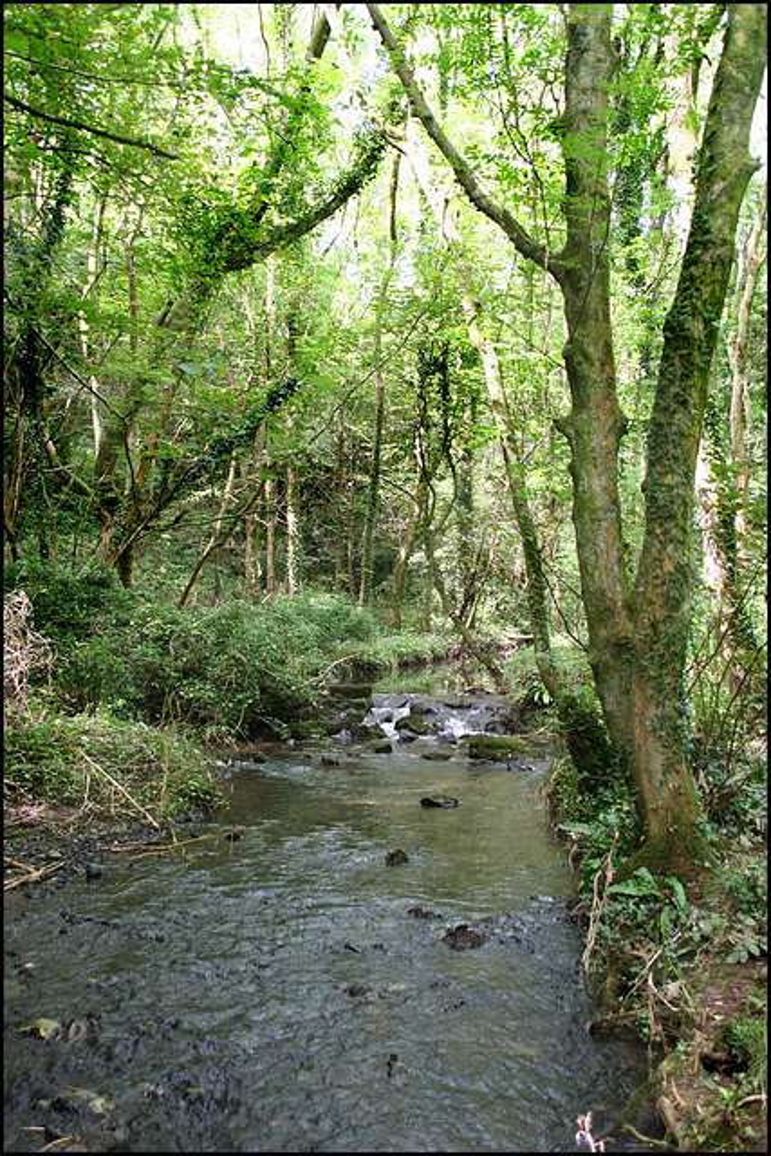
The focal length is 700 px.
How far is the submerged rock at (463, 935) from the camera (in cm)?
503.1
